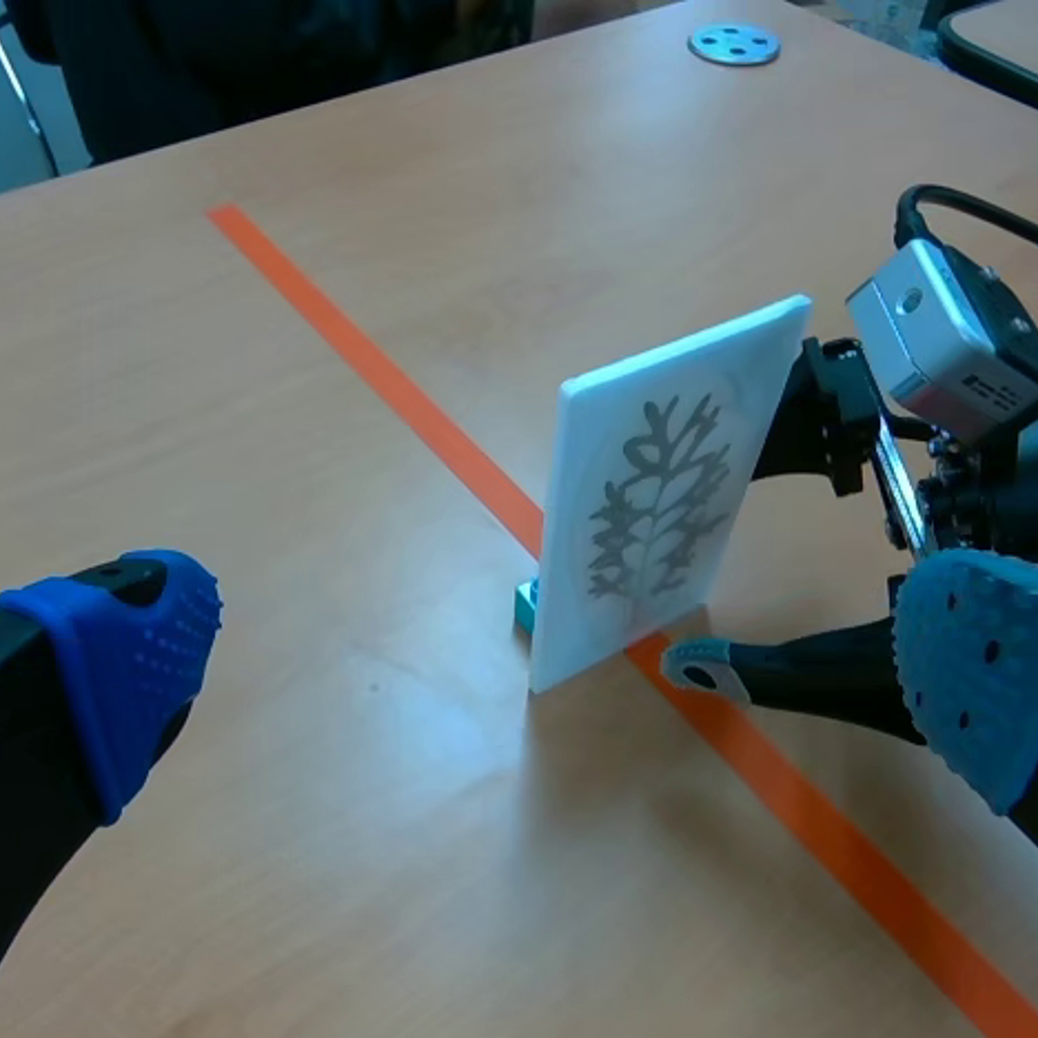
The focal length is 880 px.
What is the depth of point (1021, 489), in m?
0.238
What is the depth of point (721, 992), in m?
0.273
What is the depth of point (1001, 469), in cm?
23.9
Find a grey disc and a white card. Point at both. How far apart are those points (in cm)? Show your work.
Grey disc: at (730, 43), depth ≈ 73.3 cm
White card: at (662, 431), depth ≈ 25.8 cm
Difference across the image ≈ 42.4 cm
Depth difference = 73.3 − 25.8 = 47.5 cm
Straight-line distance = √(difference across the image² + depth difference²) = √(42.4² + 47.5²) = 63.7 cm
